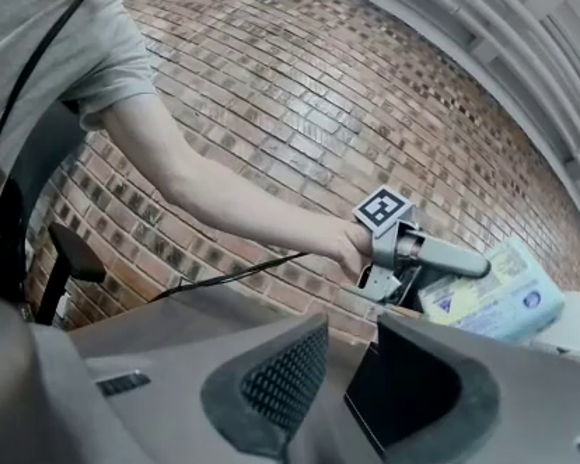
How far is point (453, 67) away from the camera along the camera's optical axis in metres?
0.78

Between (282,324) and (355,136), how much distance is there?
720 mm

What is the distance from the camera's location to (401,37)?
76.6cm

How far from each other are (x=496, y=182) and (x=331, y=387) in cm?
114.4

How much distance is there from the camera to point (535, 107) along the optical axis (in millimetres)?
828

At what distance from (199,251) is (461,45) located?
1.96 metres

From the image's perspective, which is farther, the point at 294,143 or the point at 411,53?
the point at 411,53

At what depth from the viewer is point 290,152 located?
0.65 metres

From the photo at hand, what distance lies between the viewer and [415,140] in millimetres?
691

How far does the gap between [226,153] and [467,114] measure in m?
1.16

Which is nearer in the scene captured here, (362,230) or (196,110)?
(362,230)

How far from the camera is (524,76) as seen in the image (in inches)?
22.78

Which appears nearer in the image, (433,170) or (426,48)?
(433,170)

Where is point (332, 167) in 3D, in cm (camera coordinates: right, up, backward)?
(13.2, 20.8, -65.3)

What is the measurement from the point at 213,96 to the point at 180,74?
181 mm

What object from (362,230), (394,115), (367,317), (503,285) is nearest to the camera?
(503,285)

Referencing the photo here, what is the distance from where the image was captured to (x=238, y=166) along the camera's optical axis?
24.91 inches

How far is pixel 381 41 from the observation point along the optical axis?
0.75 meters

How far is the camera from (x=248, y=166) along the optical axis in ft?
2.08

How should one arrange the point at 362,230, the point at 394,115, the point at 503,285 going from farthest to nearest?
the point at 394,115 → the point at 362,230 → the point at 503,285

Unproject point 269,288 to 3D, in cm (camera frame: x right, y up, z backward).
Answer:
(-5.9, -15.6, -60.3)

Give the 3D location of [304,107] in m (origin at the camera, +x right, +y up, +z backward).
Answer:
(0.034, 0.432, -0.670)

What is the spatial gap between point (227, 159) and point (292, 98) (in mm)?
309
